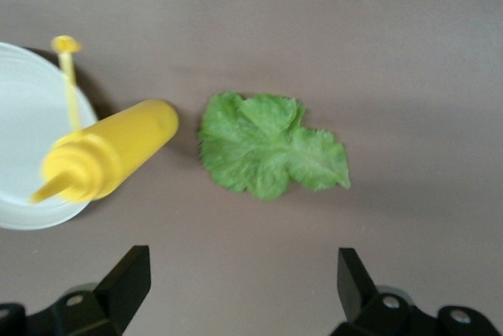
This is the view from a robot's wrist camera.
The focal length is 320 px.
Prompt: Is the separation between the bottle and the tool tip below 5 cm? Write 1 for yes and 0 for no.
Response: 0

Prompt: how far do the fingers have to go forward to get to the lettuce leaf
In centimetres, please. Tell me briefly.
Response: 17.6 cm more.

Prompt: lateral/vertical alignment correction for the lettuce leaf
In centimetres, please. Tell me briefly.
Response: 0.2 cm right and 2.9 cm up, roughly.

